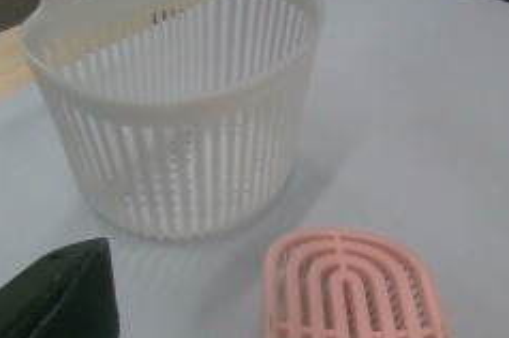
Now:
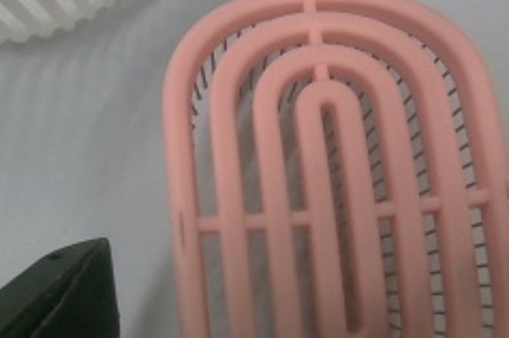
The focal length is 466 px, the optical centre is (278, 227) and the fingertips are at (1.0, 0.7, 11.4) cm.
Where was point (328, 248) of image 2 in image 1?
out of view
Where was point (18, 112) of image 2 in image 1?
[159, 276]
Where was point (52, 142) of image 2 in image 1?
[176, 295]
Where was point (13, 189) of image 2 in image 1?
[147, 318]
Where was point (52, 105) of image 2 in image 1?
[180, 275]
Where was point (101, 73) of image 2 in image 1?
[211, 263]
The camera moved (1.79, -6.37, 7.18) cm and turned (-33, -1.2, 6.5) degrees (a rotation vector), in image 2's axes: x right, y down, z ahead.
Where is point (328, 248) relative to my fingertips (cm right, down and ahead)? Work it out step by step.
Match in image 1: out of view, so can't triangulate
Estimated depth ≈ 10.1 cm
Right of the camera = (x - centre x) × depth / focal length = (328 - 278) × 10.1 / 466 = 1.1 cm
Down from the camera = (y - centre y) × depth / focal length = (248 - 227) × 10.1 / 466 = 0.5 cm
Offset = (right, down, depth) - fingertips = (1.1, 0.5, 10.1) - (1.0, 0.7, 11.4) = (0.1, -0.2, -1.3) cm
Between the fingers? yes
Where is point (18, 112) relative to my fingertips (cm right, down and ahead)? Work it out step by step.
Match in image 1: (159, 276)
Lens distortion: small
With the camera's turn undone = (159, 276) rotated by (33, 1.2, -6.5) degrees = (148, 6)
Shift in x = 148 - 18 = 130 px
Pixels from centre = 148 - 278 = -130 px
Depth = (focal length × move right - pixels from centre × move ahead) / shift = (466 × 1.79 - (-130) × 7.18) / 130 = (834.14 - (-933.4)) / 130 = 1767.54 / 130 = 13.6 cm
Right of the camera = (x - centre x) × depth / focal length = (18 - 278) × 13.6 / 466 = -7.6 cm
Down from the camera = (y - centre y) × depth / focal length = (112 - 227) × 13.6 / 466 = -3.4 cm
Offset = (right, down, depth) - fingertips = (-7.6, -3.4, 13.6) - (1.0, 0.7, 11.4) = (-8.6, -4.1, 2.2) cm
Between the fingers? no
